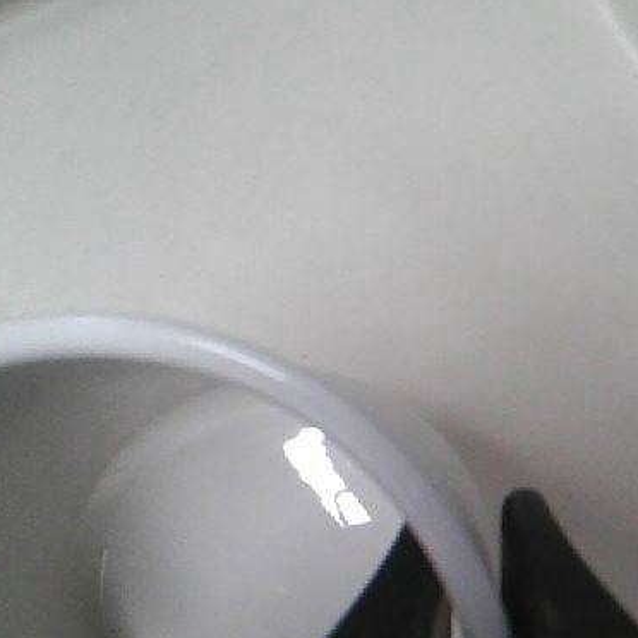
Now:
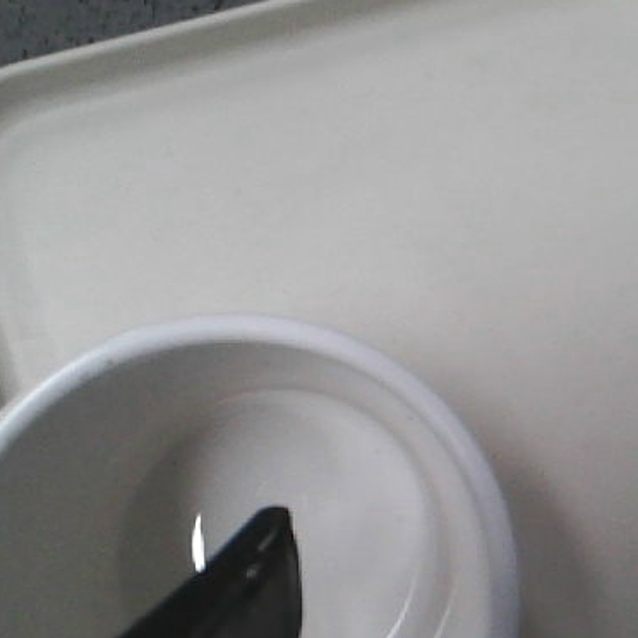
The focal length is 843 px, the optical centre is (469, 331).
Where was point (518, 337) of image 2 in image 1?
[433, 204]
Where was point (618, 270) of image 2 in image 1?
[516, 119]
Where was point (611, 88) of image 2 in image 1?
out of view
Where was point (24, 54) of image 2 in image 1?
out of view
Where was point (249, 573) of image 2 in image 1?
on the gripper
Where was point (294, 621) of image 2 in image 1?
on the gripper
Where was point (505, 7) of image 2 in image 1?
out of view
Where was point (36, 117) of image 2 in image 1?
out of view
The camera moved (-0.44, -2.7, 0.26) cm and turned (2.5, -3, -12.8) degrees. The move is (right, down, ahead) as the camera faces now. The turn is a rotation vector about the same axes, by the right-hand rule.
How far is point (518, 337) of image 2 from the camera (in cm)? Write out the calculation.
Same point in image 1: (433, 204)
Lens distortion: small
With the camera's turn undone = (433, 204) rotated by (-2.5, 3, 12.8) degrees = (502, 241)
Disparity in y = 241 - 337 = -96 px
Pixels from centre = 241 - 331 = -90 px
Depth = (focal length × move down - pixels from centre × move ahead) / disparity = (843 × (-2.7) - (-90) × 0.26) / (-96) = (-2276.1 - (-23.4)) / (-96) = -2252.7 / (-96) = 23.5 cm
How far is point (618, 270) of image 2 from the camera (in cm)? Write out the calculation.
Same point in image 1: (516, 119)
Lens distortion: small
With the camera's turn undone = (516, 119) rotated by (-2.5, 3, 12.8) degrees = (601, 177)
Disparity in y = 177 - 270 = -93 px
Pixels from centre = 177 - 331 = -154 px
Depth = (focal length × move down - pixels from centre × move ahead) / disparity = (843 × (-2.7) - (-154) × 0.26) / (-93) = (-2276.1 - (-40.04)) / (-93) = -2236.06 / (-93) = 24.0 cm
